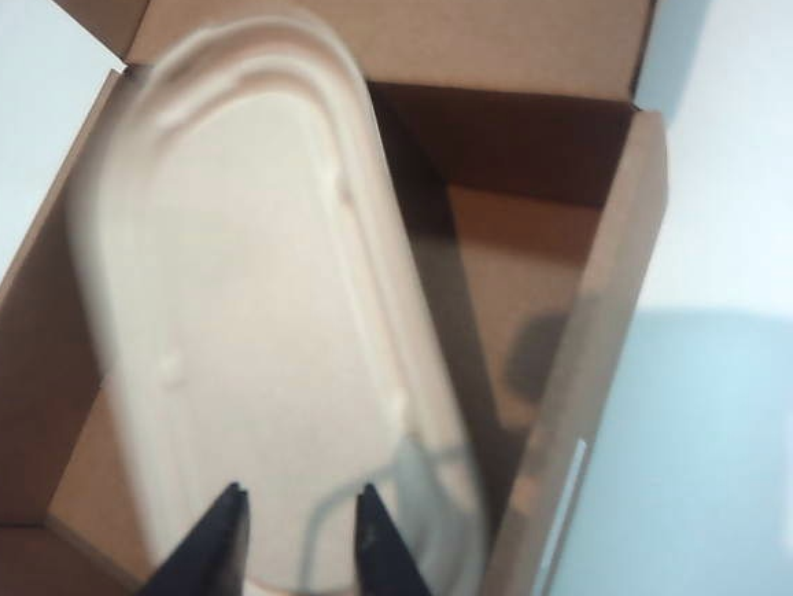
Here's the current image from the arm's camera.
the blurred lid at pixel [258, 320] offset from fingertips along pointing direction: 0.098 metres
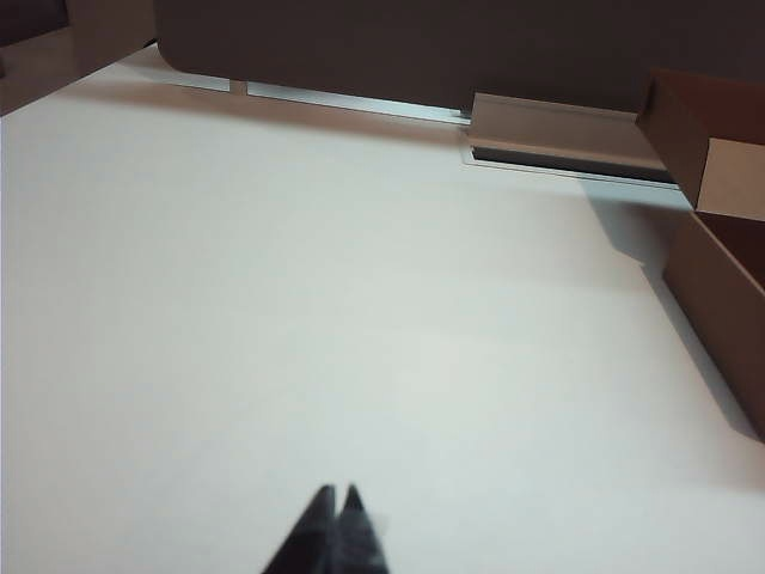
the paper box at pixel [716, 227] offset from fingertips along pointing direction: 0.346 metres
